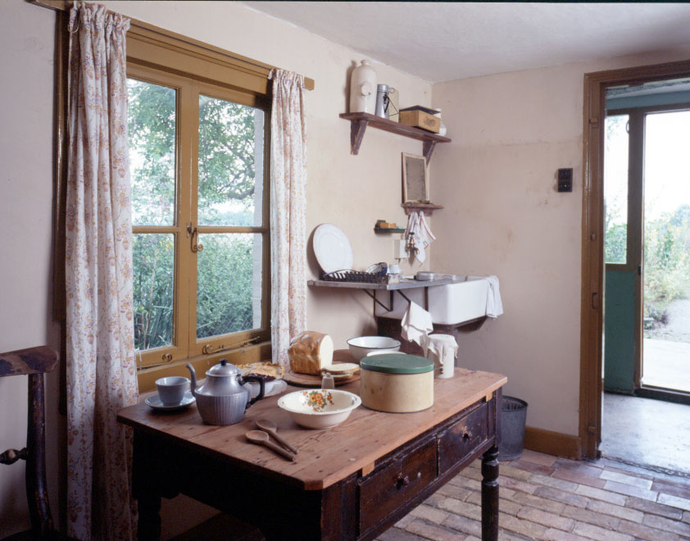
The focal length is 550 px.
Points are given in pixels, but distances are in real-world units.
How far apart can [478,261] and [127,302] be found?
264 centimetres

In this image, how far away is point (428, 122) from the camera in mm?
3738

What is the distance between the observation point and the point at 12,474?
6.32 ft

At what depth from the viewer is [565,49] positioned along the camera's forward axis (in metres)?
3.35

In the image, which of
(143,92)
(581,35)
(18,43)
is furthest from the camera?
(581,35)

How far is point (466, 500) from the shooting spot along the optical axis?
2961mm

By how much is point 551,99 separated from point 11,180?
10.5ft

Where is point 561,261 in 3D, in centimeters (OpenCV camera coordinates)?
(144, -6, 366)

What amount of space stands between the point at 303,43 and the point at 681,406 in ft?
13.9

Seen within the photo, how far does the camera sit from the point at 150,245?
239 centimetres

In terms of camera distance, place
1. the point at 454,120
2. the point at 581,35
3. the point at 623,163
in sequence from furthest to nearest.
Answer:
the point at 623,163 → the point at 454,120 → the point at 581,35

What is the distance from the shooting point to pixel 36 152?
195cm

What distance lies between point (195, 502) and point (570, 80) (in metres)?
3.35

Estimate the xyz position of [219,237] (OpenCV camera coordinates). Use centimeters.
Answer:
(-62, -16, 270)

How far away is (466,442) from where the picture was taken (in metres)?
1.94

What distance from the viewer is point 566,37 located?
314 cm

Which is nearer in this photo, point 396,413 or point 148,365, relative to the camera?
point 396,413

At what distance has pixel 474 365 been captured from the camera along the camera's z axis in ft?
13.3

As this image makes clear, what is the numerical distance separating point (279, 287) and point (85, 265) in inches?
40.2

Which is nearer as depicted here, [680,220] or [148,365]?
[148,365]

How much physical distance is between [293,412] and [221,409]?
0.68 ft

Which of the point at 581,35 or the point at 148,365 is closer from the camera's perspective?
the point at 148,365

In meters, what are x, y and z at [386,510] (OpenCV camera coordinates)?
(0.11, 0.66, 1.51)
